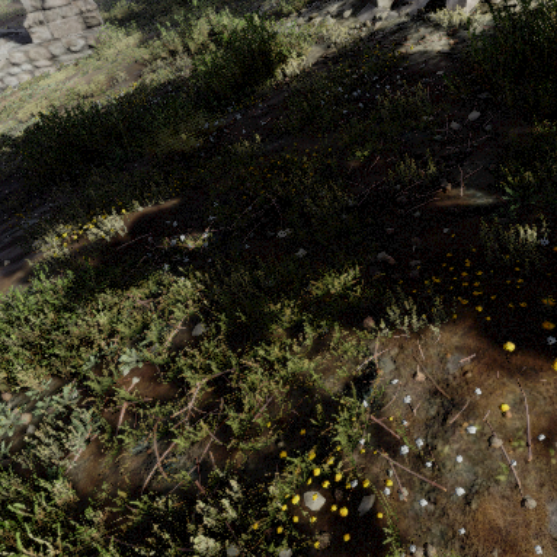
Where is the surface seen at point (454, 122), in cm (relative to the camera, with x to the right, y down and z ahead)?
(160, -141, 420)

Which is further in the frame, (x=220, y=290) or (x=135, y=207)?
(x=135, y=207)

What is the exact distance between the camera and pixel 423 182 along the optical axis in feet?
12.3

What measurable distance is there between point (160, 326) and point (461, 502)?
238 centimetres

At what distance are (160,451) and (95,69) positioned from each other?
1281 centimetres

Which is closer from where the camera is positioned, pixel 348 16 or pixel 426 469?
pixel 426 469

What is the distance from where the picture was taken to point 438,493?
198cm

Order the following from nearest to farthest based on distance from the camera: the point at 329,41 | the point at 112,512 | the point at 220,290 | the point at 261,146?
the point at 112,512, the point at 220,290, the point at 261,146, the point at 329,41

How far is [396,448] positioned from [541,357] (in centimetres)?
83

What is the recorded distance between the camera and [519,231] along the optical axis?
2.75 metres

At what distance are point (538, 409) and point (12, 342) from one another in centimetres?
345

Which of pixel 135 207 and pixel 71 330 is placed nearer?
pixel 71 330

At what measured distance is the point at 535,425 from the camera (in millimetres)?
2018

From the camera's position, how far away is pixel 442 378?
2324 mm

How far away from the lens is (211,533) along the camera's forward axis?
2.25m

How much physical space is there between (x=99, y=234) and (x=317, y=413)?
10.4ft

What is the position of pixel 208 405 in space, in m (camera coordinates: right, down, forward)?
(-0.42, 0.76, 2.82)

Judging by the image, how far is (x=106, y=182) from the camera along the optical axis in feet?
20.7

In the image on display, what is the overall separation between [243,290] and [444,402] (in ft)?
5.85

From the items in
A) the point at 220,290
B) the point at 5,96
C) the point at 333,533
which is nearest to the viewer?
the point at 333,533

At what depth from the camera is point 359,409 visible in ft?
7.80

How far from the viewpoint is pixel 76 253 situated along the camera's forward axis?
464 cm

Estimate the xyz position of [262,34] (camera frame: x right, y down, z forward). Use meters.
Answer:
(-0.25, -3.88, 7.41)
